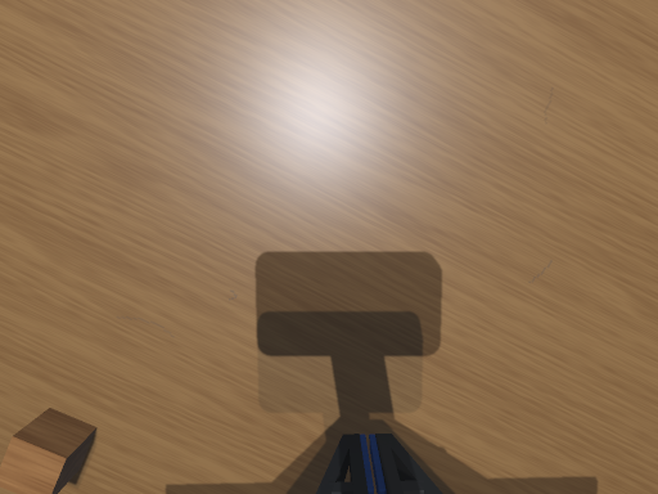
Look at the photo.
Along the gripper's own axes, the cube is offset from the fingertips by 10.1 cm to the left, 1.0 cm down and 0.9 cm forward.
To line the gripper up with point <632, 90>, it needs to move 8.8 cm to the right.
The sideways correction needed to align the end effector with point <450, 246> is 3.0 cm to the right.
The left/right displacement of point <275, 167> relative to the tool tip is 2.9 cm to the left.
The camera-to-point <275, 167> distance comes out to 14.1 cm.
